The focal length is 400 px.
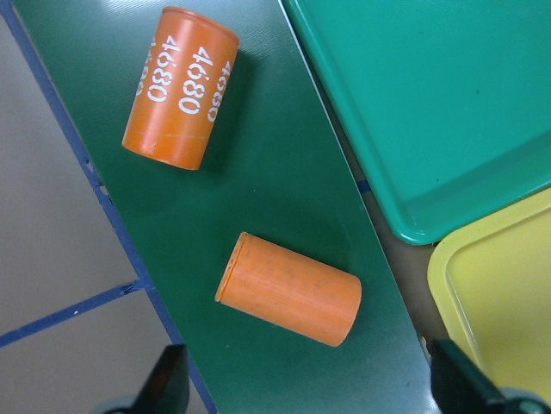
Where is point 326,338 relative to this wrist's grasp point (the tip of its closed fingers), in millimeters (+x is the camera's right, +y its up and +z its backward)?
(18, -23, -85)

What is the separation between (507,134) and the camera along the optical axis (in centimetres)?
32.2

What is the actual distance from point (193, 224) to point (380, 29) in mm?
206

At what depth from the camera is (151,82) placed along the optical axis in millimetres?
213

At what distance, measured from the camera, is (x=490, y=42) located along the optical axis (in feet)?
1.022

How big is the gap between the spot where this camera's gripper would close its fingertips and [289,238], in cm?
11.2

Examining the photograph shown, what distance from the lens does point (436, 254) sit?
0.308m

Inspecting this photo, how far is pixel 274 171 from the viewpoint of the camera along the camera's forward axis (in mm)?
257

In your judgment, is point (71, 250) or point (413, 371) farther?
point (71, 250)

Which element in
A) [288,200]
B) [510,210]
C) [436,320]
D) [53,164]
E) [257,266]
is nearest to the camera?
[257,266]

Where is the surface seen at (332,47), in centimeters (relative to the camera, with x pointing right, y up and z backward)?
(4.3, 12.4, -31.1)

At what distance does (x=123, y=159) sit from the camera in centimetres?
25.4

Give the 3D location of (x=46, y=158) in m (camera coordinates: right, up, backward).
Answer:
(-0.187, 0.039, -0.324)

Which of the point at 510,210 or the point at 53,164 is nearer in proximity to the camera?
the point at 510,210

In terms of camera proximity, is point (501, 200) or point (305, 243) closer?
point (305, 243)

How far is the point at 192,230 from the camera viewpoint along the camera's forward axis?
0.262 m

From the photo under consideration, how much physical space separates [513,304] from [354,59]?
0.247 metres

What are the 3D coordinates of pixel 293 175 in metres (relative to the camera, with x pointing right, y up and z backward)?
(0.010, 0.020, -0.258)

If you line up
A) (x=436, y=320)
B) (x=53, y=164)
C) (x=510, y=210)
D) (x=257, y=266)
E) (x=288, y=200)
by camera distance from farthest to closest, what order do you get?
1. (x=436, y=320)
2. (x=53, y=164)
3. (x=510, y=210)
4. (x=288, y=200)
5. (x=257, y=266)

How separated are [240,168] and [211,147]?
0.075ft

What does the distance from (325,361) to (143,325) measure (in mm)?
163

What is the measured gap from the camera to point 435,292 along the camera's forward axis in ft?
1.025

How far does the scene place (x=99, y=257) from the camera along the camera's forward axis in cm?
33.6

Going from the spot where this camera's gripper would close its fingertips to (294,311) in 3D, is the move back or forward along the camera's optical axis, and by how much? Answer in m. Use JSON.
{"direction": "forward", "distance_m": 0.080}

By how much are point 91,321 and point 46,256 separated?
0.067 metres

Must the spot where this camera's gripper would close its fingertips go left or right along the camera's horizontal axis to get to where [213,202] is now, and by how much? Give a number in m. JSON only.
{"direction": "left", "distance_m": 0.053}

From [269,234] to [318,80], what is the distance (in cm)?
12.4
